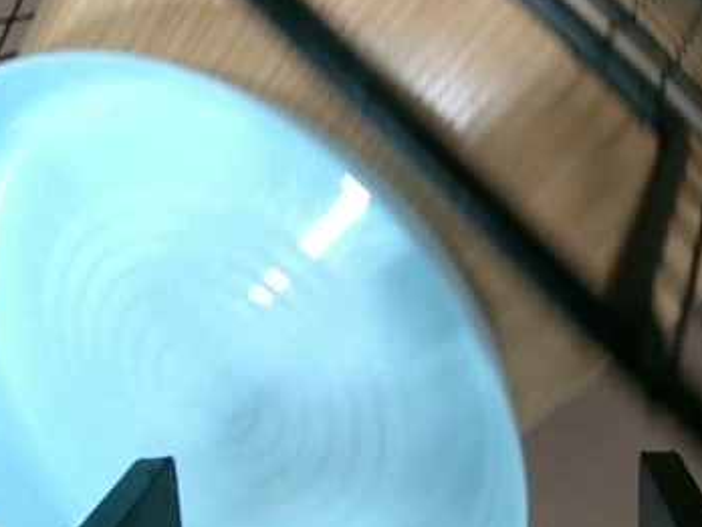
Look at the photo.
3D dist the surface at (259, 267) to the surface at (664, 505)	0.104 meters
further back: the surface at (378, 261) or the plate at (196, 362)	the plate at (196, 362)
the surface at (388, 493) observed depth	0.199 meters
